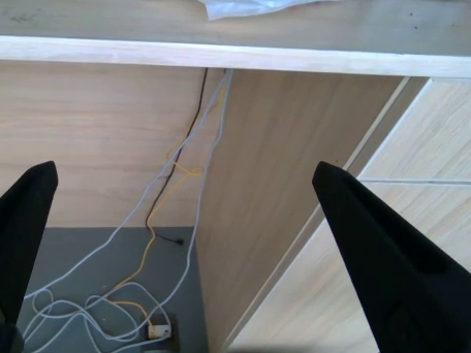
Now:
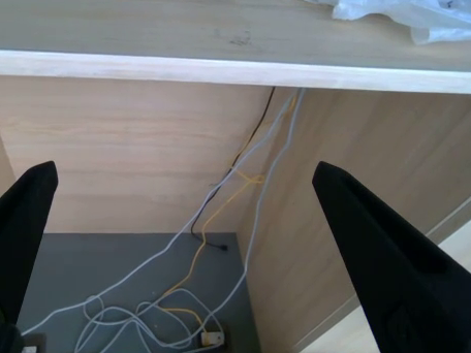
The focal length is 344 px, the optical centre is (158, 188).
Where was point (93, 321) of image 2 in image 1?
[40, 314]
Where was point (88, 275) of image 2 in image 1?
[40, 268]
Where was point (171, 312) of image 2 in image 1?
[120, 305]
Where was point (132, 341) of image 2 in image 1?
[78, 334]
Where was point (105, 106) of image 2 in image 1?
[40, 98]
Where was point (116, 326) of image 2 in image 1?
[62, 319]
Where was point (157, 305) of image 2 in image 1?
[106, 298]
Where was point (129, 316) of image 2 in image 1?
[77, 309]
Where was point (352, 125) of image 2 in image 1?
[263, 113]
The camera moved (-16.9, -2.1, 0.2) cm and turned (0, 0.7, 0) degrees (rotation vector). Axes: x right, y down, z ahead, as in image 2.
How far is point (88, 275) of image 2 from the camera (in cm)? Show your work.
In image 1: (40, 268)
Lens distortion: small
Without the rotation = (40, 268) rotated by (0, -0.7, 0) degrees = (35, 268)
Disparity in x = 35 - 88 = -53 px
Pixels from centre = 35 - 158 = -123 px
Depth = (focal length * move right - pixels from centre * move ahead) / disparity = (344 * (-16.9) - (-123) * 0.2) / (-53) = (-5813.6 - (-24.6)) / (-53) = -5789 / (-53) = 109.2 cm
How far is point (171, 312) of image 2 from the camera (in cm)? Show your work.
In image 1: (120, 305)
Lens distortion: small
Without the rotation = (120, 305) rotated by (0, -0.7, 0) degrees = (116, 305)
Disparity in x = 116 - 171 = -55 px
Pixels from centre = 116 - 158 = -42 px
Depth = (focal length * move right - pixels from centre * move ahead) / disparity = (344 * (-16.9) - (-42) * 0.2) / (-55) = (-5813.6 - (-8.4)) / (-55) = -5805.2 / (-55) = 105.5 cm
